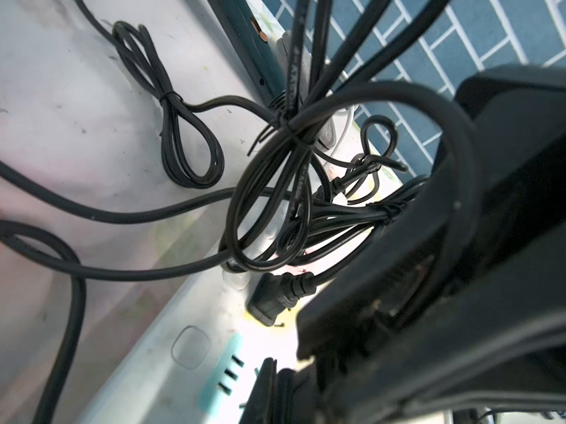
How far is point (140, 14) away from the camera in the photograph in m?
0.20

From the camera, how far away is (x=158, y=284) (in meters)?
0.13

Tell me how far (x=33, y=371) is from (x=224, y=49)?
267 mm

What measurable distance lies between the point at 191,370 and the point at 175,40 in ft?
0.77

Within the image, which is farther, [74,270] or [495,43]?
[495,43]

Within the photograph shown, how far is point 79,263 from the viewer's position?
0.370ft

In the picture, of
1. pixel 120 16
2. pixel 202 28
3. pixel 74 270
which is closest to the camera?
pixel 74 270

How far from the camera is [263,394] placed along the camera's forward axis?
0.07m

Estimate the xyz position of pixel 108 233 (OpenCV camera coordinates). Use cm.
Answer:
(-9.0, 1.1, 12.6)

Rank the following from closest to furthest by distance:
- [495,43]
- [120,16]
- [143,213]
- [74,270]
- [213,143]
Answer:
1. [74,270]
2. [143,213]
3. [213,143]
4. [120,16]
5. [495,43]

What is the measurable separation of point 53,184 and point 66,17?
0.11 metres

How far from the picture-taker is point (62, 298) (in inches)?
4.22

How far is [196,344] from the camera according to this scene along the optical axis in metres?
0.11

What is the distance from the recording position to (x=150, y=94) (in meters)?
0.18

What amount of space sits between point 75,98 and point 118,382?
0.474 feet

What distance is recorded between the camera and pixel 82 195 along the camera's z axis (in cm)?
12.7

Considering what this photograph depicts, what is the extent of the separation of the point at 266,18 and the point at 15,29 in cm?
27.2

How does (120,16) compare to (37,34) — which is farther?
(120,16)

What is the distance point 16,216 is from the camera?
0.357ft

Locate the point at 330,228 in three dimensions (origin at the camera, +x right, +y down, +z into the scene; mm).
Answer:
(25, 9, 124)

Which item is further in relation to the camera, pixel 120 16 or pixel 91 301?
pixel 120 16

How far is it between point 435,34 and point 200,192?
0.42m

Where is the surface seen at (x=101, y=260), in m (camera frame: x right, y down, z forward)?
(-0.089, 0.023, 0.121)
